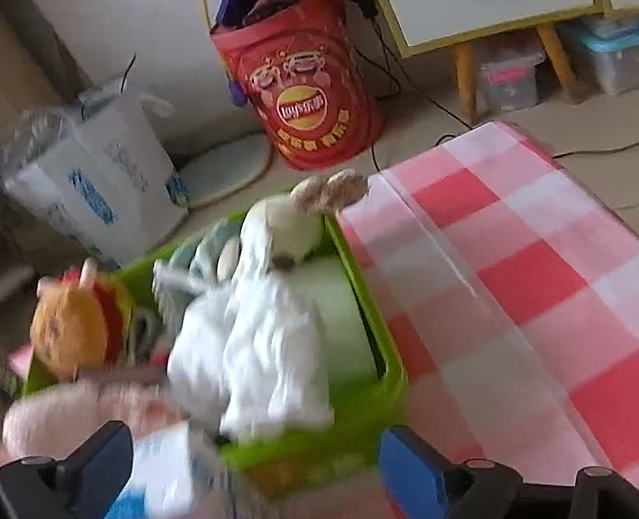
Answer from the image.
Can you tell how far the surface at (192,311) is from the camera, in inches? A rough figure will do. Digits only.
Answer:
13
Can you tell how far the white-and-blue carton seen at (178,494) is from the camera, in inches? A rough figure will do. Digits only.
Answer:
7
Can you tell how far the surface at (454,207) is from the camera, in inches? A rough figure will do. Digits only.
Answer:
16
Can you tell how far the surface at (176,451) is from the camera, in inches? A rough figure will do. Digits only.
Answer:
8
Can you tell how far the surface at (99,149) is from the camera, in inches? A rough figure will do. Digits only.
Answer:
42
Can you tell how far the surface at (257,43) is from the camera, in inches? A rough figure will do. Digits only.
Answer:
38
